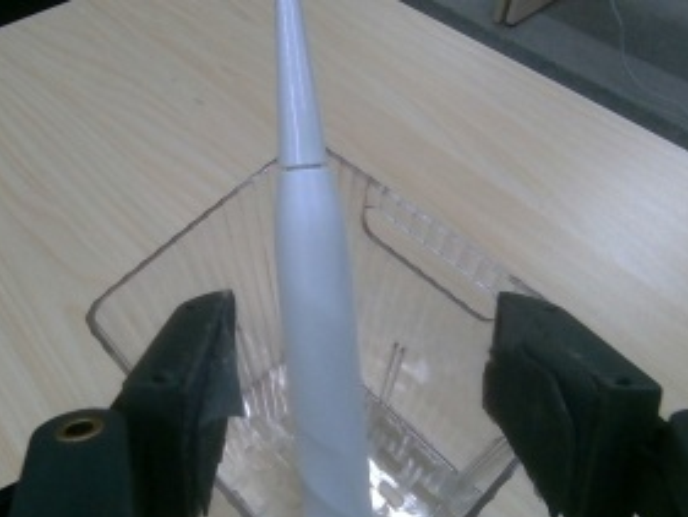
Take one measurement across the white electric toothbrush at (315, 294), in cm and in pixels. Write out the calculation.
Real span ≈ 2.3 cm
Opposite edges: (279, 298), (352, 291)
Span in the image = sqrt((352 - 279)^2 + (298 - 291)^2) = 73 px
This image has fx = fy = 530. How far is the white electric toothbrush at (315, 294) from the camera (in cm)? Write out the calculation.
Depth = focal length * real span / span in the image = 530 * 2.3 / 73 = 16.7 cm
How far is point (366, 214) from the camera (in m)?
0.171
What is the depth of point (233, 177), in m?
0.327
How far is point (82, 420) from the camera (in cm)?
6.7
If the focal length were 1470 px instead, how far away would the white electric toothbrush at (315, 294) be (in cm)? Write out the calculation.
Depth = focal length * real span / span in the image = 1470 * 2.3 / 73 = 46.3 cm
